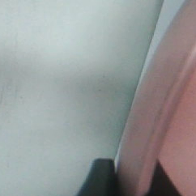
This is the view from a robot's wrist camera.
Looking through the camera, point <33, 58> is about 187 mm away.
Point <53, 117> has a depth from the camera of 198 mm.
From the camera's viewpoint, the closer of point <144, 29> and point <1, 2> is point <1, 2>.
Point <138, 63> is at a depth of 208 mm.
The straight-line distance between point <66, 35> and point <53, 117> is 40 mm.
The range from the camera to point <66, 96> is 198 mm.
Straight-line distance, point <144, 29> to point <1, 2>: 71 mm.
